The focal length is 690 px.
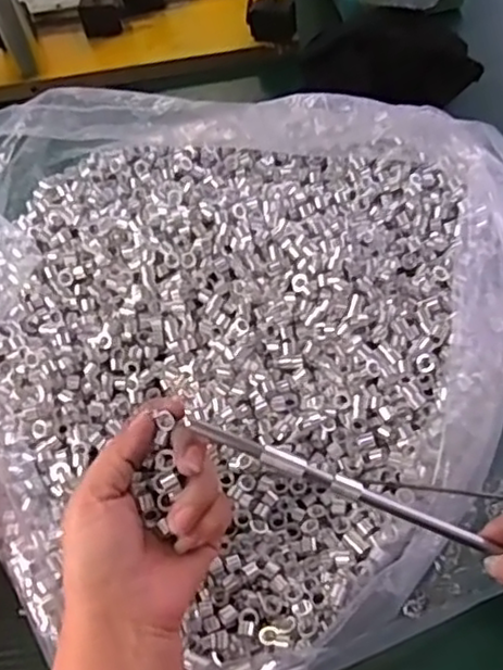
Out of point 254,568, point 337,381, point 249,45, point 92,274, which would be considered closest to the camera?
point 254,568

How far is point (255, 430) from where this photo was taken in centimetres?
48.1

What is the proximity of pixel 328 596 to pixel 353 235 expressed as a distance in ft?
0.86

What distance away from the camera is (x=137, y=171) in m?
0.59

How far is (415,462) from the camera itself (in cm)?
43.5

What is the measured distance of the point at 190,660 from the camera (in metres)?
0.39

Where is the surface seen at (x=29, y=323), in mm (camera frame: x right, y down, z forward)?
(-168, -9, 529)

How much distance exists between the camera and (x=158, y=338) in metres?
0.53

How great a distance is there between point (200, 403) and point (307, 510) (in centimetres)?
11.2

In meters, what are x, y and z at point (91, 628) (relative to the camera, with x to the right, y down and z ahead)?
(-0.079, 0.145, 0.337)

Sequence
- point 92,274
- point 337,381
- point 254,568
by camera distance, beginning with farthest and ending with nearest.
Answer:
point 92,274, point 337,381, point 254,568

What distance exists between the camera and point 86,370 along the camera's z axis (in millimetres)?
513

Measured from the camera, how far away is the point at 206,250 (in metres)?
0.54

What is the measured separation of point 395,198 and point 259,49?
1.048 ft

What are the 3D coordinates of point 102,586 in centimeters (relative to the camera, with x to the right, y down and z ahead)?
(-7.5, 12.7, 34.3)

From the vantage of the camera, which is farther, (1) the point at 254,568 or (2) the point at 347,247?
(2) the point at 347,247

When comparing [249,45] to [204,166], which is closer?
[204,166]

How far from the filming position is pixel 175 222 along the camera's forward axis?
1.765 ft

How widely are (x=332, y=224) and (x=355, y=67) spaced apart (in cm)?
23.3

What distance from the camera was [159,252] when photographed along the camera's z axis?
0.53 metres

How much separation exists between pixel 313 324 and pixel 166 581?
21.9 centimetres

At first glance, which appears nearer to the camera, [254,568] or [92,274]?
[254,568]

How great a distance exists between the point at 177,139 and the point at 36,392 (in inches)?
9.91
